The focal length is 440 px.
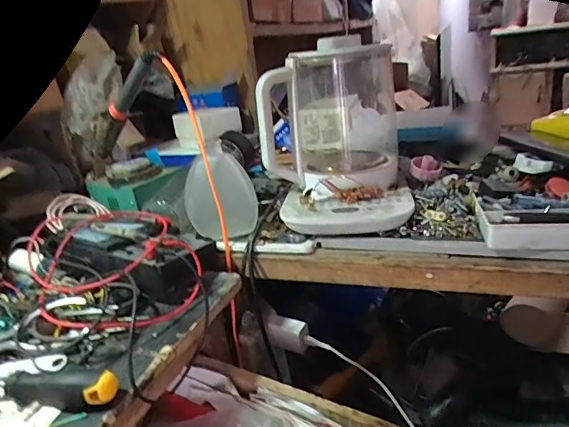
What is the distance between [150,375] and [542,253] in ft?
1.300

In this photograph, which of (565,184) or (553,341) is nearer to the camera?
(565,184)

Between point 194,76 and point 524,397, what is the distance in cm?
95.1

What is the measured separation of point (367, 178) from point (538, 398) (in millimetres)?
434

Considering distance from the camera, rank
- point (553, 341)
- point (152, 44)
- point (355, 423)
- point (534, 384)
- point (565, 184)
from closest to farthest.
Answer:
1. point (355, 423)
2. point (565, 184)
3. point (534, 384)
4. point (553, 341)
5. point (152, 44)

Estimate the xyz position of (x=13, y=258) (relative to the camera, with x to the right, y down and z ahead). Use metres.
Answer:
(-0.359, 0.060, 0.579)

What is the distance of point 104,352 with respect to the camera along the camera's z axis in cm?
42.5

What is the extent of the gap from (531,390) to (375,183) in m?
0.408

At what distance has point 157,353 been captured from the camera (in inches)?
16.25

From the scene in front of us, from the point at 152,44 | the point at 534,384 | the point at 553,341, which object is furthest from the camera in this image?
the point at 152,44

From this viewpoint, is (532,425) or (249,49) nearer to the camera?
(532,425)

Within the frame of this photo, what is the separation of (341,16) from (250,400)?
129.5cm

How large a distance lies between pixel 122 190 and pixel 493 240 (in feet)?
1.626

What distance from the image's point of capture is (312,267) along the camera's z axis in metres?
0.521

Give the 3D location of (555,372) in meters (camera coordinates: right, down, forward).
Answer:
(0.400, 0.235, 0.646)

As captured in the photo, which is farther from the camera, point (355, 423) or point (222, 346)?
point (222, 346)

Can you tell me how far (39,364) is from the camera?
0.406 m

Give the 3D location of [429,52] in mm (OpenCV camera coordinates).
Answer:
(563, -624, 1694)

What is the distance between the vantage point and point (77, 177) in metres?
0.731

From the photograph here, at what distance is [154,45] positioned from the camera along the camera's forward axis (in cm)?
98.3

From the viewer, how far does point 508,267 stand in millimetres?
443

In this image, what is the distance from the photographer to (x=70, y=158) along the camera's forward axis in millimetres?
736

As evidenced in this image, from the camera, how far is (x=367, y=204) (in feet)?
1.769
